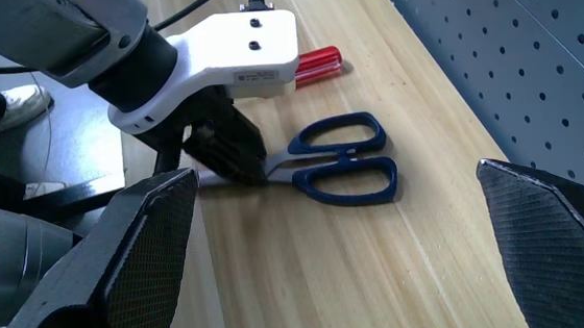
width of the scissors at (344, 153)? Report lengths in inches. Roughly 3.6 in.
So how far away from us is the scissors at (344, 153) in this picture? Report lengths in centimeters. Roughly 31.3 cm.
